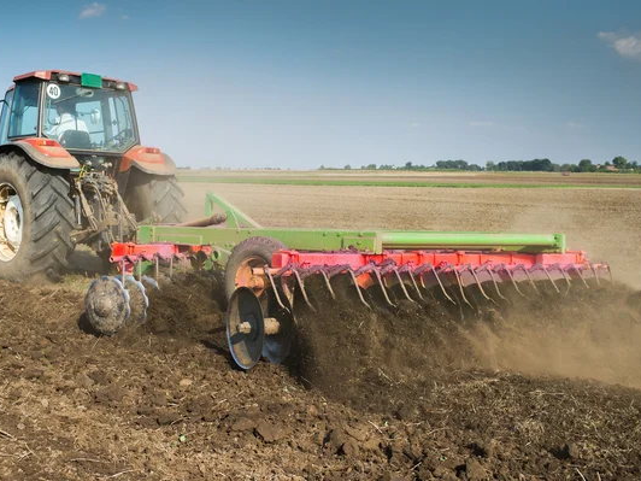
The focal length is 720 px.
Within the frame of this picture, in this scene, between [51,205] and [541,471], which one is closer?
[541,471]

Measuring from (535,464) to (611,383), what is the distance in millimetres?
1422

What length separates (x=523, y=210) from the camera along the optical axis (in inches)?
854

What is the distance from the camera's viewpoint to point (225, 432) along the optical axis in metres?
3.71

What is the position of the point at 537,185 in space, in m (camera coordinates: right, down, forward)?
(12.43, -3.17, 41.41)

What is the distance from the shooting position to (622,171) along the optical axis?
7640cm

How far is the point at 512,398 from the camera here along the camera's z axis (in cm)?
405

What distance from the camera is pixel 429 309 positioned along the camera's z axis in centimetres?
498

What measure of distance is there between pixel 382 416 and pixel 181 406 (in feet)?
3.74

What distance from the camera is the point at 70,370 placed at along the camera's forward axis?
473cm

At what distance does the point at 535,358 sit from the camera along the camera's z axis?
16.0 feet

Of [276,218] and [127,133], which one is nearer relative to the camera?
[127,133]

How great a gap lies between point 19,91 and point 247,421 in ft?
18.1

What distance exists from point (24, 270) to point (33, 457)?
4.35 meters

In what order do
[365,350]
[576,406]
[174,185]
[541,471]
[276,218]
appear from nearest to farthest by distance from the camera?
[541,471] < [576,406] < [365,350] < [174,185] < [276,218]

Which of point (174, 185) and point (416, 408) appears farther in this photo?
point (174, 185)

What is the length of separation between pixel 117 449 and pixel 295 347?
1.68 m

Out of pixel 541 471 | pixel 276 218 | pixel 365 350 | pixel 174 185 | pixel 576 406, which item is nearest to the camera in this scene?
pixel 541 471

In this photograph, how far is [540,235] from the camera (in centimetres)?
585

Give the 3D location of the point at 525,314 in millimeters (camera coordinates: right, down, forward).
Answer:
(1459, 522, 5144)

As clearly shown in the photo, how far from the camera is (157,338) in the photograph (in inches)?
216

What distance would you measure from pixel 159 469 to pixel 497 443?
160cm

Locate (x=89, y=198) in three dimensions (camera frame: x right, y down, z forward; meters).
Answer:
(-2.43, -0.44, 7.55)
